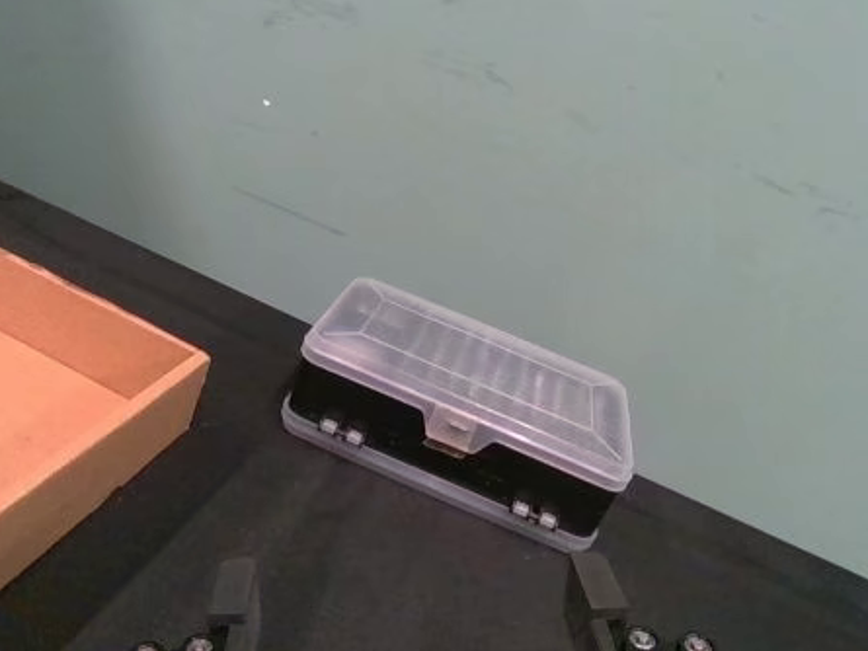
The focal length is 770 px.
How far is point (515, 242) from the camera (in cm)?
67.5
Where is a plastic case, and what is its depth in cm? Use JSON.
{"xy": [463, 408], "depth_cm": 33.8}
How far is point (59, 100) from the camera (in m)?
0.79
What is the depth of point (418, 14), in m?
0.64
